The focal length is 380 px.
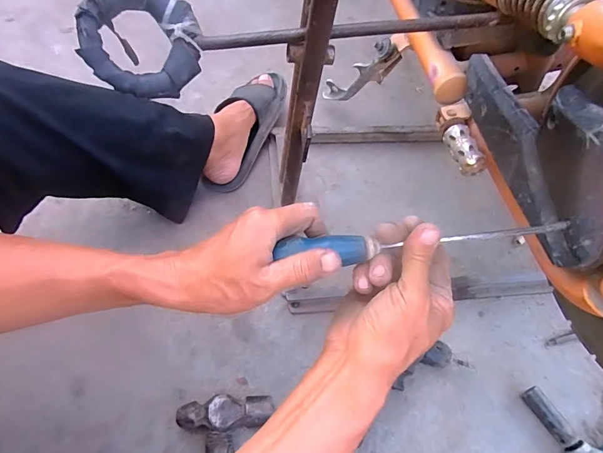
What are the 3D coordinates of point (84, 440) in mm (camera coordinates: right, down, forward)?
(-280, 276, 495)

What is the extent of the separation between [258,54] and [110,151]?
0.484 meters

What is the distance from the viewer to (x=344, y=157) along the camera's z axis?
0.757 metres

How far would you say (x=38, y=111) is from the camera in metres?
0.397

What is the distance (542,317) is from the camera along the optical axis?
0.634 meters

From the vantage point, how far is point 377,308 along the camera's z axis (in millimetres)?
288

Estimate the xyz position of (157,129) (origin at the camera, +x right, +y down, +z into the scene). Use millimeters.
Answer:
(-194, -131, 514)

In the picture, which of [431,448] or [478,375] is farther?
[478,375]

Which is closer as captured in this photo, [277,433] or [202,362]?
[277,433]

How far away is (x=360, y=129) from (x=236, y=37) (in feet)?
1.315

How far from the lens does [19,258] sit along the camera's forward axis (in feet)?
0.994

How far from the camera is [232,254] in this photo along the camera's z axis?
0.290 meters

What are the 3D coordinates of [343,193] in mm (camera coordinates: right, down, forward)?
(80, -63, 724)

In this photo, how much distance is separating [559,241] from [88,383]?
0.600 meters

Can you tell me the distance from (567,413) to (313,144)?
0.604 m

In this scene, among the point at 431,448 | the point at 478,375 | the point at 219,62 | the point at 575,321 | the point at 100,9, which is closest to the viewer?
the point at 100,9

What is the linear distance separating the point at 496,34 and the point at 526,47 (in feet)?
0.145

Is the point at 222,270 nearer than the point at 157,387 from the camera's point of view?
Yes

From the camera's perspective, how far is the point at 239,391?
1.768 ft

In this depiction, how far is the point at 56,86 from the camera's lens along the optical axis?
0.424 m

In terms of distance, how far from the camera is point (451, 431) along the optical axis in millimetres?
541

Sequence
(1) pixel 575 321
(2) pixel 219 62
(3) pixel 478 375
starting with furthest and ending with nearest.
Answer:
(2) pixel 219 62 > (3) pixel 478 375 > (1) pixel 575 321

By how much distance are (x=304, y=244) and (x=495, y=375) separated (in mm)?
452
